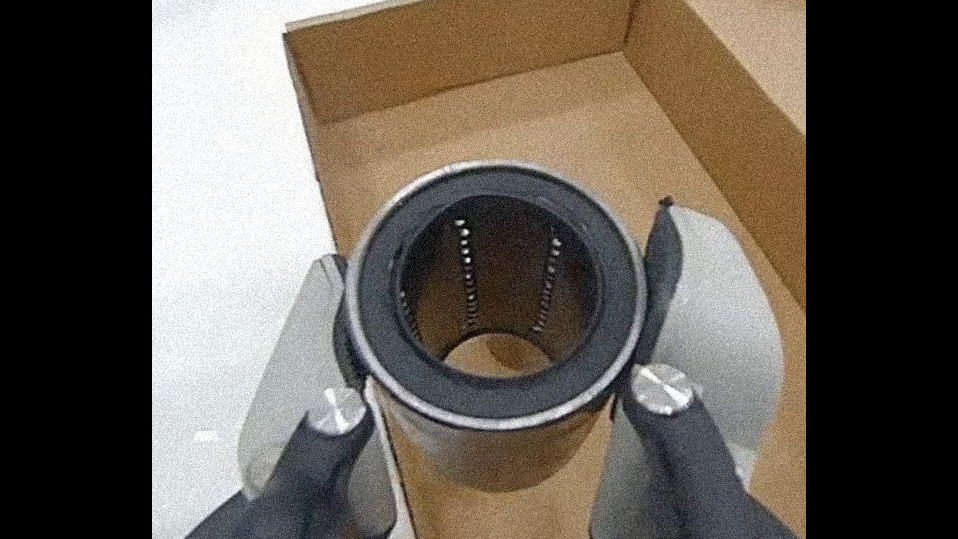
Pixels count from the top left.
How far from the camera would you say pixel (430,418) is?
About 9.9cm.
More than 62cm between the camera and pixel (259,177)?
No
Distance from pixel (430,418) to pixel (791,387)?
My estimate is 22.7cm.
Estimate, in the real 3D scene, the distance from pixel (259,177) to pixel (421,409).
It's about 28.6cm.
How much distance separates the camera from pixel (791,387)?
26.7cm.
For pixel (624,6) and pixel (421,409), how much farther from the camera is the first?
Around 26.1cm deeper.
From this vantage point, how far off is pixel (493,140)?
Close to 35.1cm.
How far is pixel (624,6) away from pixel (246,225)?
That's roughly 25.4cm.
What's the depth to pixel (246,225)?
Its depth is about 33.3cm.
